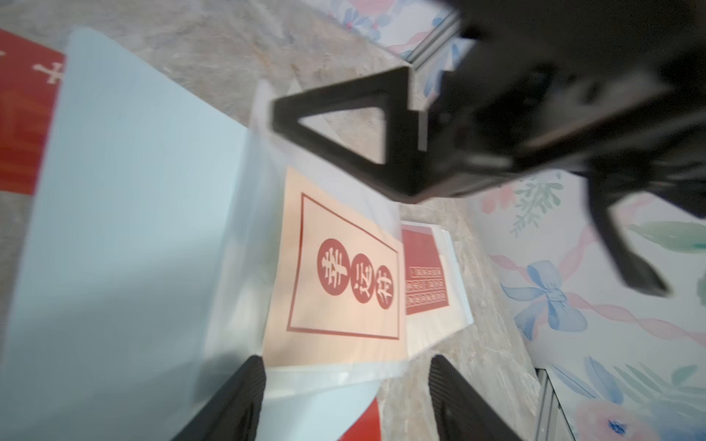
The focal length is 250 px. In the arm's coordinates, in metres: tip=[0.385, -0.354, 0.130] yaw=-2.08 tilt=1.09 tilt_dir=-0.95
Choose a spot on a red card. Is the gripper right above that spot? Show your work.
Red card: pixel (425, 296)
Going straight down, the gripper lands at: (246, 360)
Offset right in the image ~ 0.199 m
Offset up in the image ~ 0.064 m
Image right, in the arm's axes = (cos(yaw), sin(yaw)) = (cos(-2.08), sin(-2.08)) = (-0.487, -0.873)
Image up, in the arm's axes = (-sin(yaw), cos(yaw)) = (0.873, -0.487)
Move = offset right * image right + offset up * image up = 0.199 * (-0.487, -0.873) + 0.064 * (0.873, -0.487) = (-0.041, -0.205) m
Target = tip + move = (0.385, -0.354) + (-0.041, -0.205) = (0.344, -0.559) m
Distance to move = sqrt((-0.041)**2 + (-0.205)**2) = 0.209 m
Lined up (within 0.02 m)? 0.209 >= 0.02, so no
